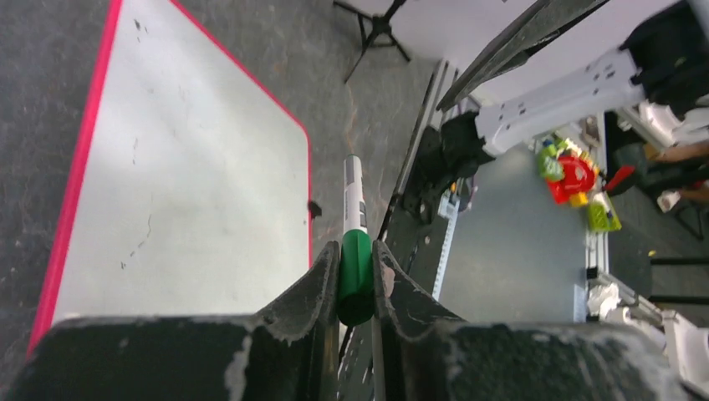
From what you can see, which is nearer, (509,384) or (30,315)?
(509,384)

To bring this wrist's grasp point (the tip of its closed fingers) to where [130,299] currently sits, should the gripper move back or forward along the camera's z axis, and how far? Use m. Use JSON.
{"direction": "forward", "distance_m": 0.082}

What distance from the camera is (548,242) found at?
0.78 m

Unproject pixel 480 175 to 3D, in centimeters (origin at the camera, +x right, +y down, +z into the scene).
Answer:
(24.7, -5.5, 74.1)

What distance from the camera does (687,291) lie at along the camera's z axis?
2.66 metres

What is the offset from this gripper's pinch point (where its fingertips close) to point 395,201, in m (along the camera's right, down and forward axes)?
(0.061, -0.018, 0.459)

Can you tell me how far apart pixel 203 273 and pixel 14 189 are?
0.25 m

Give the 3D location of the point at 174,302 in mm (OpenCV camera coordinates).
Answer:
(-135, 74, 262)

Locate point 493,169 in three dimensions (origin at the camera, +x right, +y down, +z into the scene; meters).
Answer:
(0.285, -0.069, 0.771)

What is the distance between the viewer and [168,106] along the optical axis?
0.29m

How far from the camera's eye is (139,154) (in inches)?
10.06

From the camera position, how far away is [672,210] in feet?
10.73

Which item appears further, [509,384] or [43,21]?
[43,21]

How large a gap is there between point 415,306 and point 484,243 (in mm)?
641

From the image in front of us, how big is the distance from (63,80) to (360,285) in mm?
499

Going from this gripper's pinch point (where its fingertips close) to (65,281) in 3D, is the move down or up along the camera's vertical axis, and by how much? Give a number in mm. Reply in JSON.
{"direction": "down", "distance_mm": 26}

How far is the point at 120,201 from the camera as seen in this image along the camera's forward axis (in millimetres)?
236

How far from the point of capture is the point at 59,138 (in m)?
0.40

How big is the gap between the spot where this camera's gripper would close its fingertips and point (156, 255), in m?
0.18

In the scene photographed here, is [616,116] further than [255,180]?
Yes

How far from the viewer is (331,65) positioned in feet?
2.10

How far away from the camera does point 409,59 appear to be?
2.461 feet

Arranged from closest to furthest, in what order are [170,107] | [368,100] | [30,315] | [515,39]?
[515,39] → [170,107] → [30,315] → [368,100]

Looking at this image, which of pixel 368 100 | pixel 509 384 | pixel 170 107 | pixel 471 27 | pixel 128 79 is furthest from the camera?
pixel 471 27

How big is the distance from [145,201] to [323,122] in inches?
14.77

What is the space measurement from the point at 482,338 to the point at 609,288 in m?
0.94

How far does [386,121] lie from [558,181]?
48.7 centimetres
